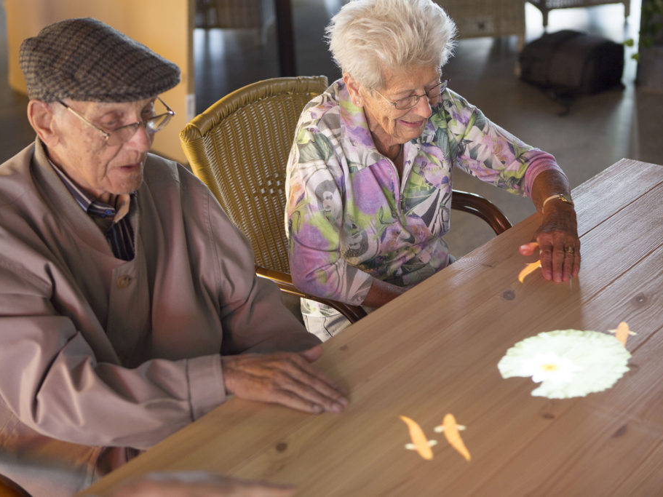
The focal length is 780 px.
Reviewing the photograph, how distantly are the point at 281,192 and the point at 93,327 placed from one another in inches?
37.6

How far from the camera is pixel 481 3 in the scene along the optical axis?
5538 mm

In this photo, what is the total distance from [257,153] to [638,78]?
12.5ft

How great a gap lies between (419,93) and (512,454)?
957mm

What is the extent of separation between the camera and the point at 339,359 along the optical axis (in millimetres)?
1459

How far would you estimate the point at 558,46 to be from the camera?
503cm

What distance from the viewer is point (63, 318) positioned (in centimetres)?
139

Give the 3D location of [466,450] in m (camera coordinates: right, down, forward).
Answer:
(0.21, 0.32, 1.22)

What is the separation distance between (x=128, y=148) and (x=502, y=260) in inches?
34.3

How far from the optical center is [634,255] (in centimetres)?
176

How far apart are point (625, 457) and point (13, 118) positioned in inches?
191

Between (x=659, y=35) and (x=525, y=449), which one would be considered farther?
(x=659, y=35)

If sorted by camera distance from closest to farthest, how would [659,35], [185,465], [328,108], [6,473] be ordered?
[185,465]
[6,473]
[328,108]
[659,35]

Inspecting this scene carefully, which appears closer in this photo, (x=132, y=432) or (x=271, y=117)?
(x=132, y=432)

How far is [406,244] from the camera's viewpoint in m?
2.10

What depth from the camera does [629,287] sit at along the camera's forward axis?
164 centimetres

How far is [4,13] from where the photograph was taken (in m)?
7.51

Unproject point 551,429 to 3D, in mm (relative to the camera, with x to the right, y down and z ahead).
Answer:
(357, 294, 1258)

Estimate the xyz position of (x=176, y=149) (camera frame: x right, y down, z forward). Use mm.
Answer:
(-877, -560, 4399)

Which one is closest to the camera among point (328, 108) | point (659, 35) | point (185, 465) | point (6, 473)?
point (185, 465)

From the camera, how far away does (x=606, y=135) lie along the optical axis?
4492 millimetres

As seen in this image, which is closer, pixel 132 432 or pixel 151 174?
pixel 132 432

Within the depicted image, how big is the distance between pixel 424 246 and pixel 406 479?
40.9 inches
